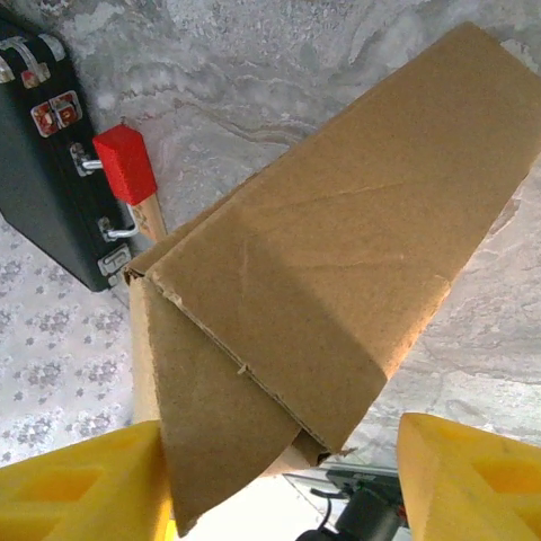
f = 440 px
Drag the red block at (120,147) horizontally toward the nearest side edge of the frame. Which of its sides is at the front, left or right? Answer: left
With pixel x increasing to the right, is the red block at (120,147)'s x-coordinate minus the image centre's x negative or positive? Answer: negative
